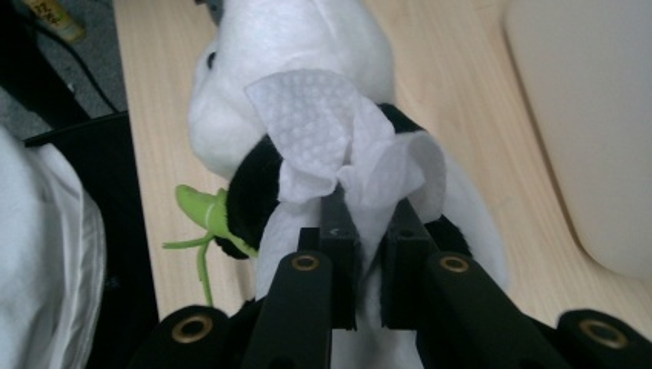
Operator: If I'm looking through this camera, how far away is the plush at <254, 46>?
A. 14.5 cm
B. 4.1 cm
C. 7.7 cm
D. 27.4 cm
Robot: A
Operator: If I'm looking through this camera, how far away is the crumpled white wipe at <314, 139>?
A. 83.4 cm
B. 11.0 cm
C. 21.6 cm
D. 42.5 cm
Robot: B
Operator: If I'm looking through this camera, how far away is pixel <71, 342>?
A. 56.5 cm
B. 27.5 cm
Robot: B
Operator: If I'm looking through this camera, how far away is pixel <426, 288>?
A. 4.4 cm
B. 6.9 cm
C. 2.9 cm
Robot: B
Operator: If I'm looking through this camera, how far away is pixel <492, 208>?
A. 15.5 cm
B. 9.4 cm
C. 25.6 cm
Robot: C
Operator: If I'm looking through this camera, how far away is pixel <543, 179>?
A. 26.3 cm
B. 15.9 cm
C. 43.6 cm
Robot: A
